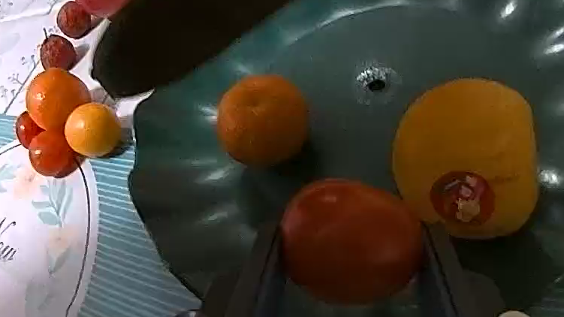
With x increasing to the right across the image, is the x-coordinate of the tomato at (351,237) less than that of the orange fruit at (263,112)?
no
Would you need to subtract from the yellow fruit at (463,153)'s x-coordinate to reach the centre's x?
yes
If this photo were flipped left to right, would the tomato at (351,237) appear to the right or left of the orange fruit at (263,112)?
left
